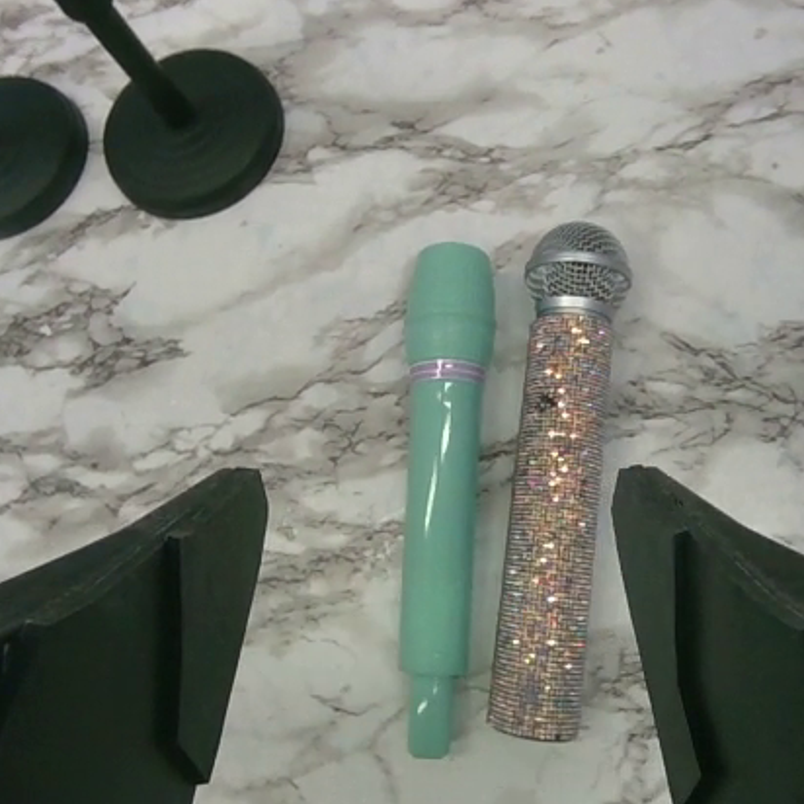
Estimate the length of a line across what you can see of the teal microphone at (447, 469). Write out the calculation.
Actual size ≈ 23.4 cm
Edge pixels: (441, 756), (452, 243)
Size in the image = sqrt((452 - 441)^2 + (756 - 243)^2) = 513 px
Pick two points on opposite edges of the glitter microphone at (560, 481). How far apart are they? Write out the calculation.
Actual size ≈ 22.8 cm
Edge pixels: (538, 740), (582, 223)
Size in the image = sqrt((582 - 538)^2 + (740 - 223)^2) = 519 px
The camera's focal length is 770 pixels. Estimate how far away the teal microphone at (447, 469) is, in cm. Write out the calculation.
Depth = focal length * actual size / size in the image = 770 * 23.4 / 513 = 35.1 cm
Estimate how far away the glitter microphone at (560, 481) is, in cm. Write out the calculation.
Depth = focal length * actual size / size in the image = 770 * 22.8 / 519 = 33.8 cm
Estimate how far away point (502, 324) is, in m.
0.401
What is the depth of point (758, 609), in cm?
8.0
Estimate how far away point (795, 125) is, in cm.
40.9
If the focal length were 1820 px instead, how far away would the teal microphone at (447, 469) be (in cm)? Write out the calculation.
Depth = focal length * actual size / size in the image = 1820 * 23.4 / 513 = 83.0 cm
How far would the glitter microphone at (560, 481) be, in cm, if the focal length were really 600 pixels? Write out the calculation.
Depth = focal length * actual size / size in the image = 600 * 22.8 / 519 = 26.4 cm
